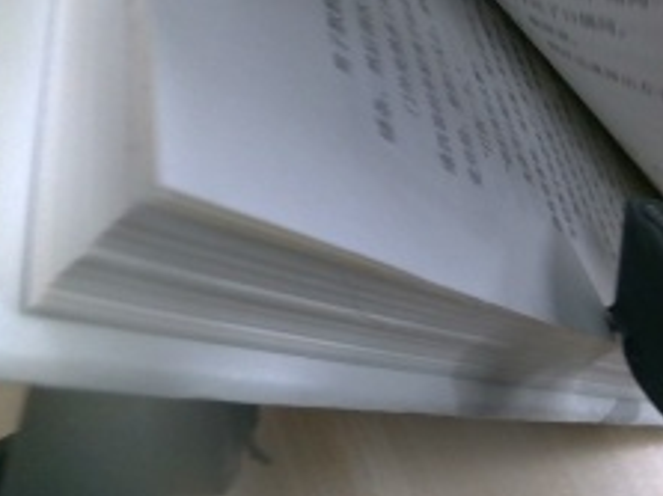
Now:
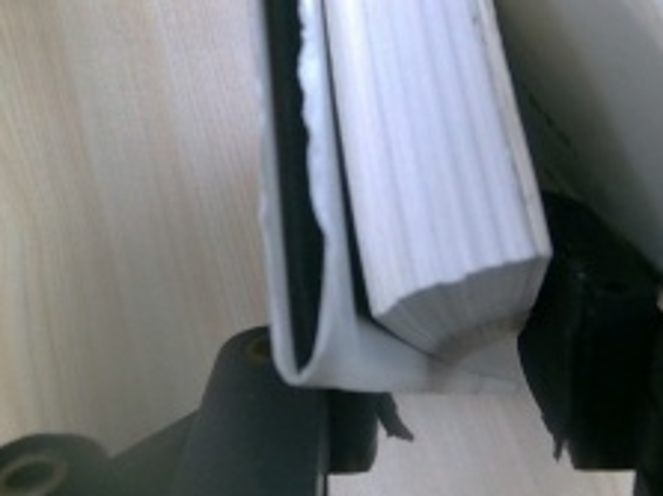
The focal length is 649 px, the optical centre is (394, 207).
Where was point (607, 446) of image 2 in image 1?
on the gripper
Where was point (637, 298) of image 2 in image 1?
moved
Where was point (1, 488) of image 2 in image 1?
on the gripper
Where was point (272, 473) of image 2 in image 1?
on the gripper
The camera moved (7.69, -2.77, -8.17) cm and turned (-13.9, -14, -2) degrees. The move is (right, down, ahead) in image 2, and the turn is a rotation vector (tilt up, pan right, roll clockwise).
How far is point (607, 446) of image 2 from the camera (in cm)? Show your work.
Match in image 1: it moves with the camera, so can't triangulate
Depth ≈ 8.1 cm
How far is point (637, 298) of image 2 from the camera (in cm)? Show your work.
Match in image 1: it moved, so can't triangulate
Depth ≈ 7.3 cm
